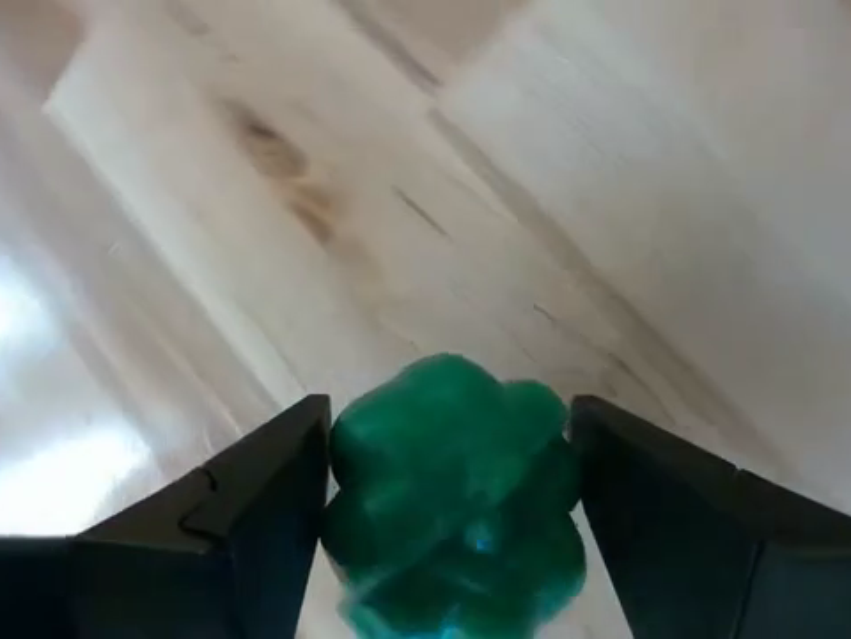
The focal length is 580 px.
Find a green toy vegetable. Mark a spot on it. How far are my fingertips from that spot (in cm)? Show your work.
Where the fingertips would meet: at (463, 426), depth ≈ 11.0 cm
Green toy vegetable: at (456, 489), depth ≈ 8.7 cm
Ahead = object depth − fingertip depth = 8.7 − 11.0 = -2.3 cm
Right of the fingertips ≈ -0.3 cm
Down from the fingertips ≈ 0.6 cm
Straight-line distance = √(ahead² + right² + down²) = √((-2.3)² + (-0.3)² + 0.6²) = 2.4 cm
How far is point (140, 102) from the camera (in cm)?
15.1
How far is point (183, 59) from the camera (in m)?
0.144
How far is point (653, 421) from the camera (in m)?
0.126
